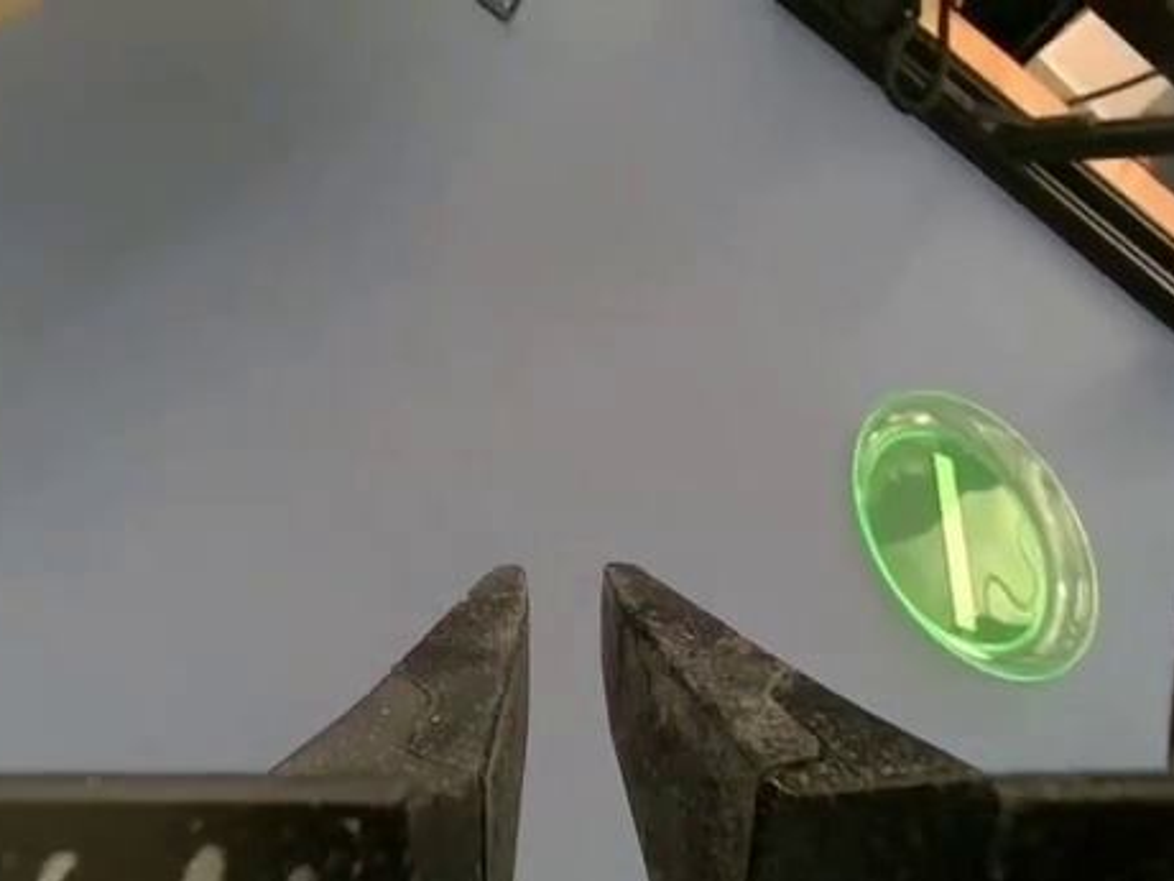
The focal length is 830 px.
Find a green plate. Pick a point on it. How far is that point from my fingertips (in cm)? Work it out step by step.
Where the fingertips would meet: pixel (576, 613), depth ≈ 11.0 cm
Green plate: pixel (965, 514), depth ≈ 42.8 cm
Forward = object depth - fingertip depth = 42.8 - 11.0 = 31.8 cm
Right of the fingertips ≈ 23.3 cm
Down from the fingertips ≈ 0.5 cm
Straight-line distance = √(forward² + right² + down²) = √(31.8² + 23.3² + 0.5²) = 39.4 cm
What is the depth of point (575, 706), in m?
0.311
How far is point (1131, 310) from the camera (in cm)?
58.1
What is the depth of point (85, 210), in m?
0.330
